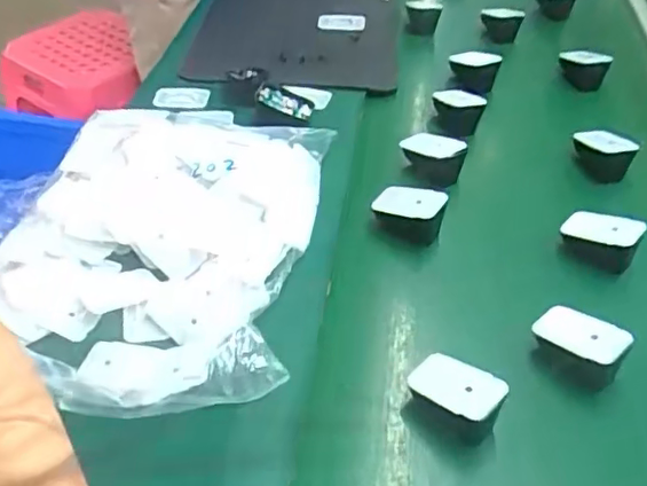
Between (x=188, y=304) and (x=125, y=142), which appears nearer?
(x=188, y=304)

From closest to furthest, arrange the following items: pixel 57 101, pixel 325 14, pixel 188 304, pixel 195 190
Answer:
pixel 188 304 < pixel 195 190 < pixel 325 14 < pixel 57 101

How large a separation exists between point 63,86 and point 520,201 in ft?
3.685

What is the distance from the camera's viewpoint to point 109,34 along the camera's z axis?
135.4 centimetres

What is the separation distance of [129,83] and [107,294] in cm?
91.8

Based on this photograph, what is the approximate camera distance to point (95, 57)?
4.673 feet

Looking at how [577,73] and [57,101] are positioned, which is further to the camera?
[57,101]

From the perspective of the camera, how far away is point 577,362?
0.553 m

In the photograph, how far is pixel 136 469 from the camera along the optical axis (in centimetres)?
49.7

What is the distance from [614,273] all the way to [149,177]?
467mm

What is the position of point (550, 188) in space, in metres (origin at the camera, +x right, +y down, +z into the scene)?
(0.266, -0.064, 0.805)

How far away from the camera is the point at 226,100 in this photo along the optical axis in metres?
0.847

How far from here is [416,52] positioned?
103.7cm

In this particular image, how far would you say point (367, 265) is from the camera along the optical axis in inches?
25.68

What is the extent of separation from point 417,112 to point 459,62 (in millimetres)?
127

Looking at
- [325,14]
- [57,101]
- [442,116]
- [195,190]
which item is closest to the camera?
[195,190]

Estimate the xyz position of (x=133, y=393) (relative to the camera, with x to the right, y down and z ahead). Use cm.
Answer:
(-15.0, 11.9, 52.2)

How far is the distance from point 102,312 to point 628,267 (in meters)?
0.491

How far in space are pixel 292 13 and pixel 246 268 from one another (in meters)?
0.610

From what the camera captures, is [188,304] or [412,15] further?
[412,15]

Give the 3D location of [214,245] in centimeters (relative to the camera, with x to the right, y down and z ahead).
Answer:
(-9.9, 0.3, 60.5)

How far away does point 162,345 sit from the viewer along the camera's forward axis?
55.5cm

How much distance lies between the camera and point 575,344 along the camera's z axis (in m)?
0.557
